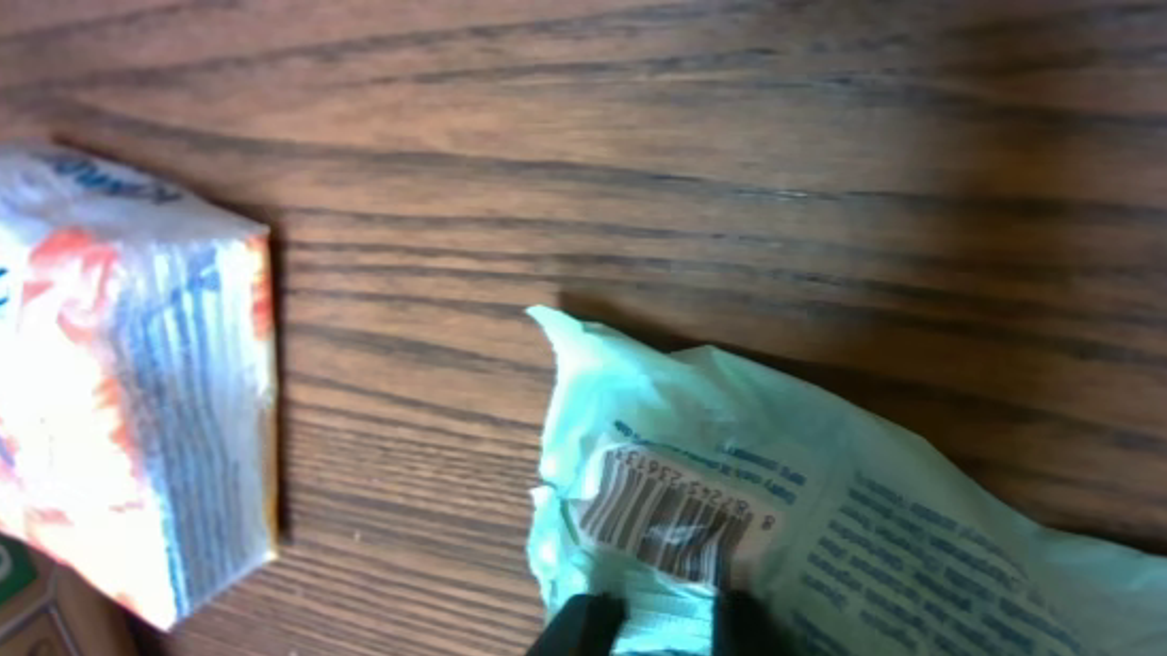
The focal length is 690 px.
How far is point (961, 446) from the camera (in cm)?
9.2
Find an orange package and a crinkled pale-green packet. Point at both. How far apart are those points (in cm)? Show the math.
Orange package: at (133, 482), depth ≈ 10.9 cm
Crinkled pale-green packet: at (1008, 642), depth ≈ 8.0 cm
Difference across the image ≈ 12.6 cm
Depth difference = 10.9 - 8.0 = 2.9 cm
Distance = √(difference across the image² + depth difference²) = √(12.6² + 2.9²) = 12.9 cm
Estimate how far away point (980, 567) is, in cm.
8.3
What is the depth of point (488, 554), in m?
0.129
